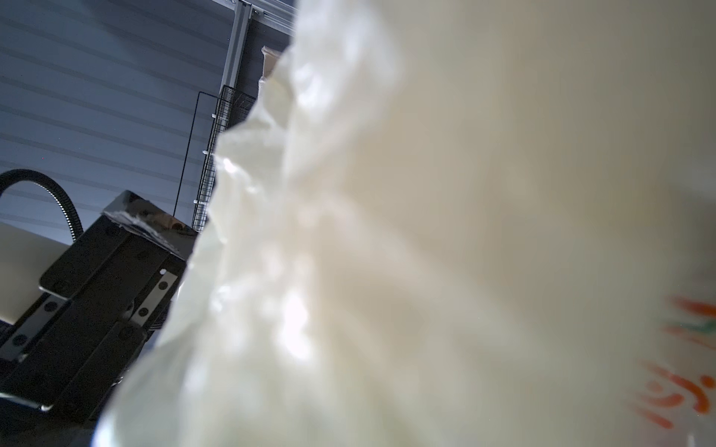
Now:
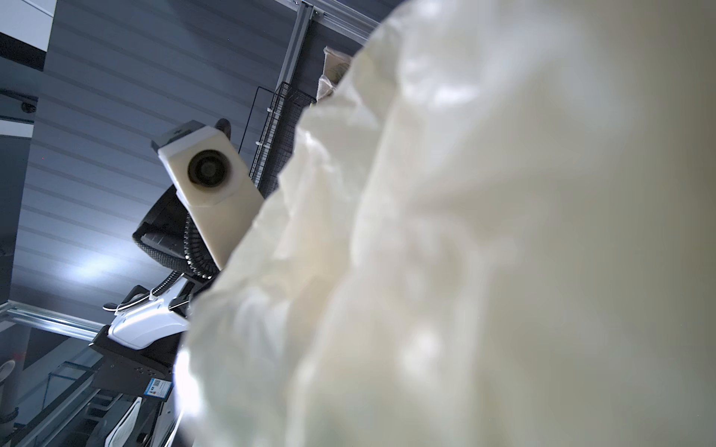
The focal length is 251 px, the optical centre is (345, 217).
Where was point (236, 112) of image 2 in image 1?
[178, 120]
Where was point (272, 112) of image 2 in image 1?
[217, 118]
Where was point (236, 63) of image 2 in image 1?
[172, 67]
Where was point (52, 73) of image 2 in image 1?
out of view
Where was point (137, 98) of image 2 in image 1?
[54, 111]
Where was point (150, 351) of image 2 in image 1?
moved
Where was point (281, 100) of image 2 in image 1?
[226, 105]
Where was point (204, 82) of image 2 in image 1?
[136, 90]
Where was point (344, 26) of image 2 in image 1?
[287, 25]
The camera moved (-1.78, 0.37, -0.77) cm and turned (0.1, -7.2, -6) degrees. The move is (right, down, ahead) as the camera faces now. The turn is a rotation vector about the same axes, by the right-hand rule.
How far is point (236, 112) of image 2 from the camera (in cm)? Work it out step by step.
Match in image 1: (178, 120)
Lens distortion: small
Corrected for the turn = (178, 120) rotated by (-0.1, 7.2, 6) degrees = (230, 113)
Disparity in x = 230 - 236 = -6 px, too small to triangulate
Depth by eye ≈ 69.3 cm
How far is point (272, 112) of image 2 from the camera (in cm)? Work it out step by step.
Match in image 1: (217, 118)
Lens distortion: small
Corrected for the turn = (217, 118) rotated by (-0.1, 7.2, 6) degrees = (265, 113)
Disparity in x = 265 - 272 = -7 px, too small to triangulate
Depth by eye ≈ 68.3 cm
